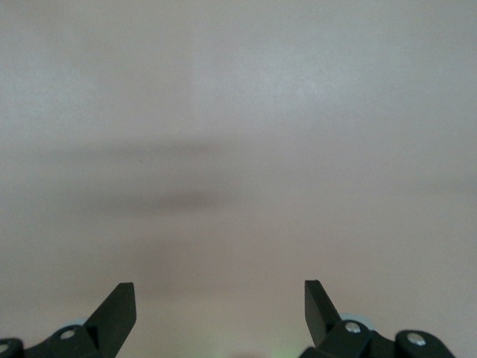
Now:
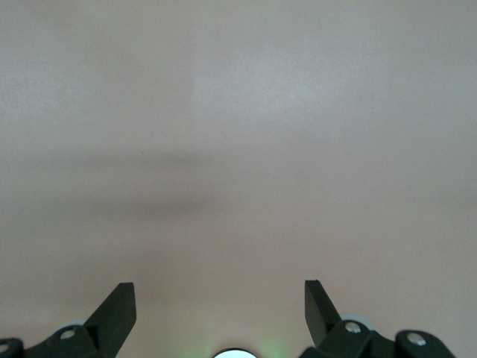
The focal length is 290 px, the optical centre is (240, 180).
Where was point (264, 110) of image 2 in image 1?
[270, 111]
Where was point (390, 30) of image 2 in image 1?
[411, 14]
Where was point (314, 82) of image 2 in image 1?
[324, 77]
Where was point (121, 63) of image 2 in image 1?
[114, 66]
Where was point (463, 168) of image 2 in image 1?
out of view
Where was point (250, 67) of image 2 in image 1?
[253, 64]
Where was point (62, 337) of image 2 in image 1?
on the gripper
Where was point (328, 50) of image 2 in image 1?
[339, 41]
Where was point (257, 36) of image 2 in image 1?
[260, 29]
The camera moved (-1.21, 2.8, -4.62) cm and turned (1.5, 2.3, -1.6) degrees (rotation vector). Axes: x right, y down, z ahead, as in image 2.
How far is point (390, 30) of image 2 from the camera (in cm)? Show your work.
In image 1: (411, 14)
Lens distortion: small
With the camera's turn undone = (411, 14) rotated by (-1.5, -2.3, 1.6) degrees = (398, 32)
Disparity in x = 398 - 390 = 8 px, too small to triangulate
Estimated depth: about 56.8 cm
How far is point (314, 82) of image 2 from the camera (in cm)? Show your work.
In image 1: (324, 77)
Lens distortion: small
With the camera's turn undone = (324, 77) rotated by (-1.5, -2.3, 1.6) degrees = (314, 89)
Disparity in y = 89 - 82 = 7 px, too small to triangulate
Estimated depth: about 58.5 cm
